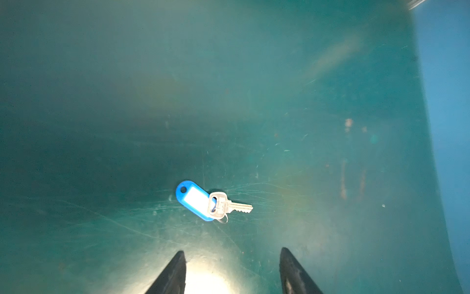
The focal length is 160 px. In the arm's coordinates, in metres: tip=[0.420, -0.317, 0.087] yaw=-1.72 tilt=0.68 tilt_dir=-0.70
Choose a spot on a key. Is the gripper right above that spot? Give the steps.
Key: at (226, 206)
Going straight down, the gripper lands at: (199, 224)
Offset right in the picture ≈ 0.027 m
Offset up in the picture ≈ 0.015 m
Picture right, in the arm's axes = (cos(yaw), sin(yaw)) = (cos(-1.72), sin(-1.72)) = (-0.149, -0.989)
Picture up, in the arm's axes = (-sin(yaw), cos(yaw)) = (0.989, -0.149)
Move = offset right * picture right + offset up * picture up = 0.027 * (-0.149, -0.989) + 0.015 * (0.989, -0.149) = (0.011, -0.029) m
Target = tip + move = (0.420, -0.317) + (0.011, -0.029) = (0.431, -0.346) m
Length of the move = sqrt(0.011^2 + (-0.029)^2) = 0.031 m
Lined up (within 0.02 m)? 0.031 >= 0.02, so no
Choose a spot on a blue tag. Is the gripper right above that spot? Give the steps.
Blue tag: at (191, 196)
Going straight down, the gripper lands at: (199, 224)
Offset right in the picture ≈ -0.009 m
Offset up in the picture ≈ 0.027 m
Picture right, in the arm's axes = (cos(yaw), sin(yaw)) = (cos(-1.72), sin(-1.72)) = (-0.149, -0.989)
Picture up, in the arm's axes = (-sin(yaw), cos(yaw)) = (0.989, -0.149)
Move = offset right * picture right + offset up * picture up = -0.009 * (-0.149, -0.989) + 0.027 * (0.989, -0.149) = (0.028, 0.005) m
Target = tip + move = (0.420, -0.317) + (0.028, 0.005) = (0.448, -0.312) m
Length of the move = sqrt(0.028^2 + 0.005^2) = 0.028 m
Lined up (within 0.02 m)? 0.028 >= 0.02, so no
